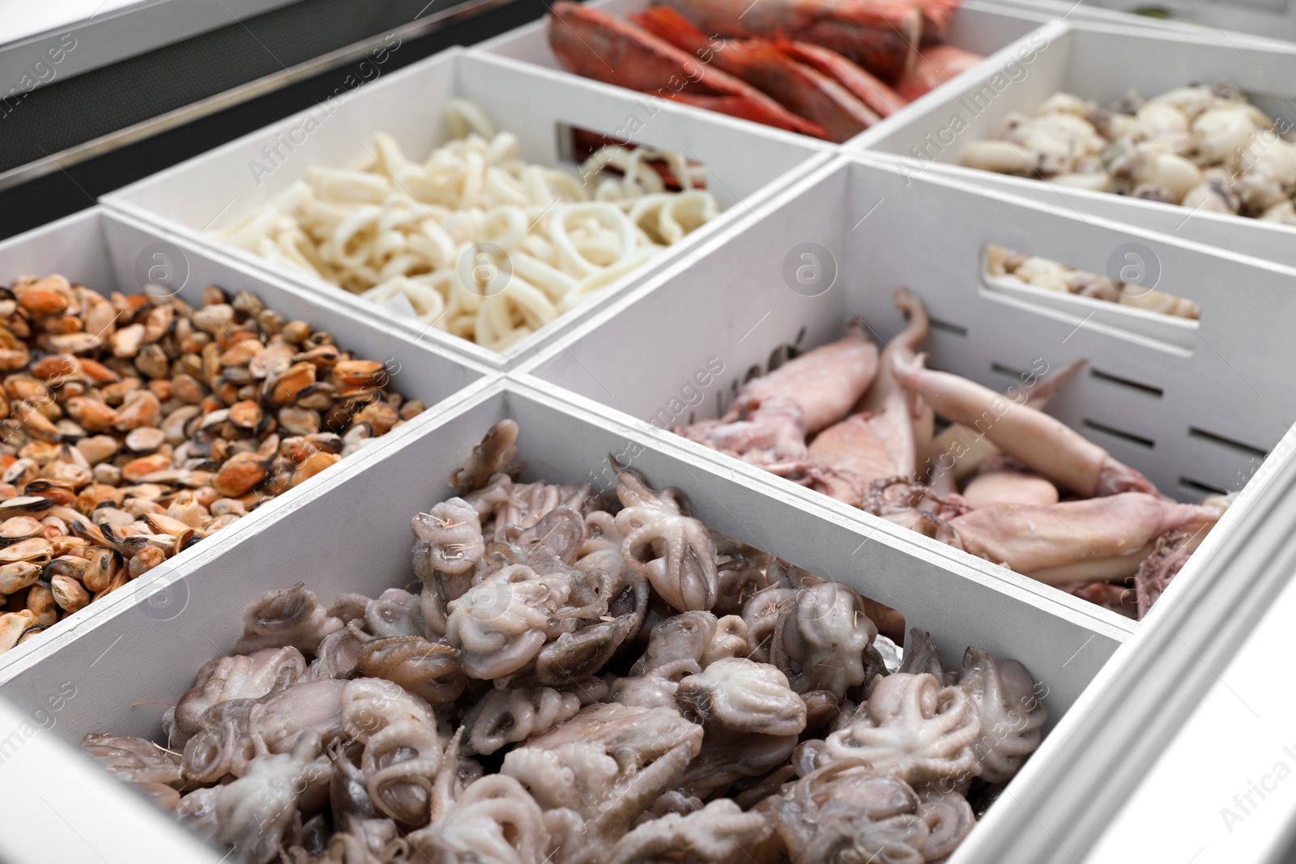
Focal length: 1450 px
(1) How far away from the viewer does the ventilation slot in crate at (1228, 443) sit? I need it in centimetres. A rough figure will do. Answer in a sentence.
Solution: From the lens, the ventilation slot in crate at (1228, 443) is about 74 cm away.
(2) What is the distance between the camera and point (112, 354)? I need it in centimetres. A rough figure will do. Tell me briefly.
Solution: The camera is separated from point (112, 354) by 75 cm.
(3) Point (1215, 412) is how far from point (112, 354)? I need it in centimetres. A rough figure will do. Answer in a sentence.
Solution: The vector from point (112, 354) to point (1215, 412) has a length of 57 cm.
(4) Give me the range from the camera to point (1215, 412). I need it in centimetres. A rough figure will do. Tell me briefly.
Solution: By my estimate, point (1215, 412) is 74 cm from the camera.
